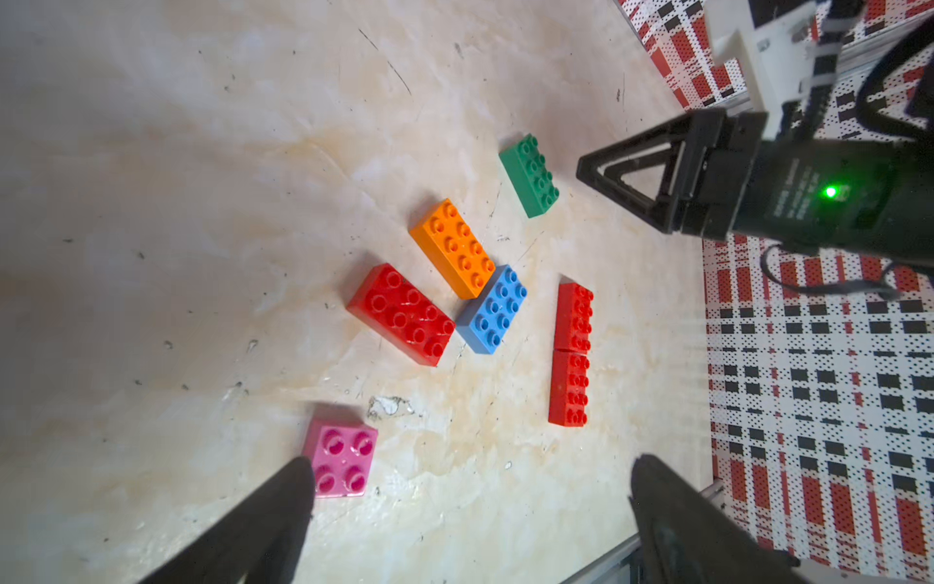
> How far back from the lens is the blue brick at (484, 321) in m?
approximately 0.240 metres
> How far should the jaws open to grab the blue brick at (484, 321) in m?
approximately 0.034 metres
> 0.046 metres wide hole, the orange brick at (442, 236) pass or not
yep
> What's the camera depth reading for the orange brick at (442, 236) in m?
approximately 0.225 metres
> Quick question, how long is the red lego brick at (390, 305) in m?
approximately 0.065 metres
> The red lego brick at (390, 305): how wide in m?
approximately 0.032 metres
